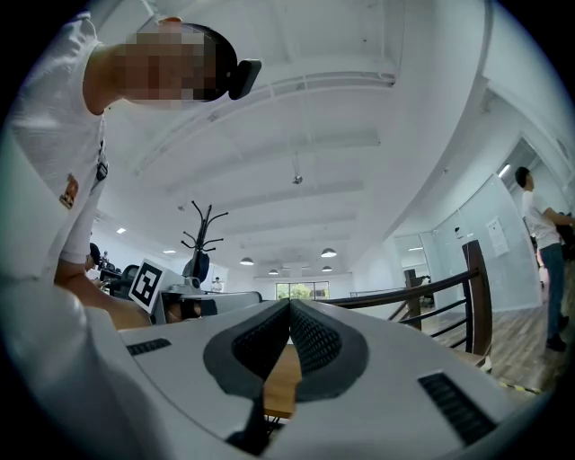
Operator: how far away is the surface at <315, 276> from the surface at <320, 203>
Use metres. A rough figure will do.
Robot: They're about 4.8 metres apart.
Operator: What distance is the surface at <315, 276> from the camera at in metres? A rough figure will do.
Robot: Depth: 7.6 metres.
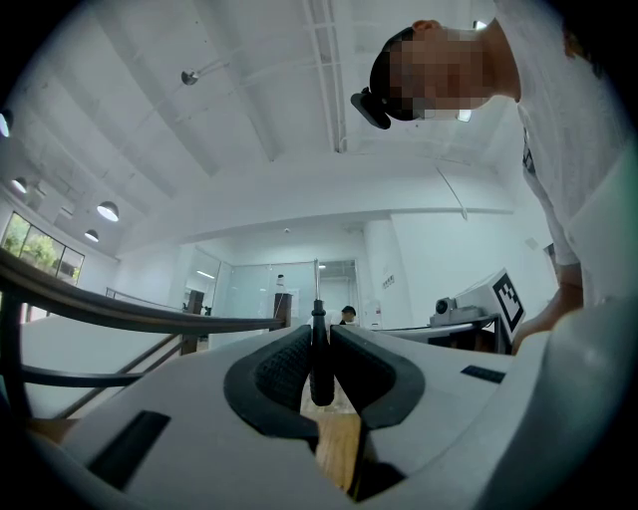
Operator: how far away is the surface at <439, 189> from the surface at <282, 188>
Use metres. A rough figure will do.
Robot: They're about 2.4 metres apart.
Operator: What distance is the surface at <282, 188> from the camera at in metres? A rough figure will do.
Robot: Depth: 2.2 metres.
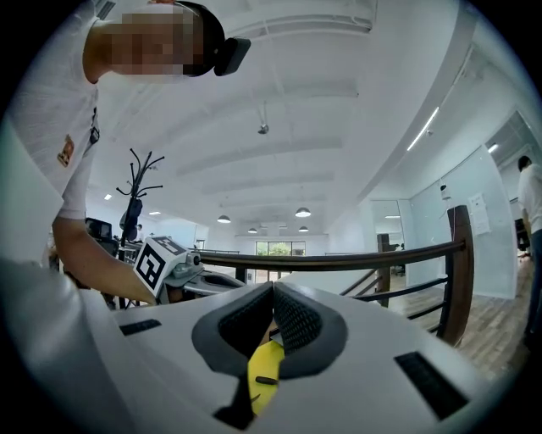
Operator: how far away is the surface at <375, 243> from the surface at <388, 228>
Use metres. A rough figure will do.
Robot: They're about 1.2 metres apart.
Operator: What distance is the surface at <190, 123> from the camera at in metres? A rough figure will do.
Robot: Depth: 2.4 metres.
